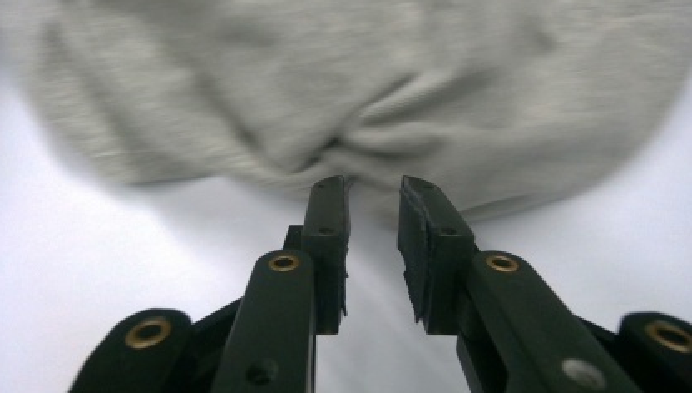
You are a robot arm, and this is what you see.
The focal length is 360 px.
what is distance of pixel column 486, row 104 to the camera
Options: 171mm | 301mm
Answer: 171mm
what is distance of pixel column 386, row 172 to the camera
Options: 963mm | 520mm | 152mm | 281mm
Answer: 152mm
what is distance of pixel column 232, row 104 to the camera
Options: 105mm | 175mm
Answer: 175mm
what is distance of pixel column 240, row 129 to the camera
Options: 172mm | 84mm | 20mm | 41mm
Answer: 172mm
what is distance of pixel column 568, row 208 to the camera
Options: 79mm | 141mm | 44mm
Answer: 141mm
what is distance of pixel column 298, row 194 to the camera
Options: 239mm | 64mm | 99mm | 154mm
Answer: 154mm
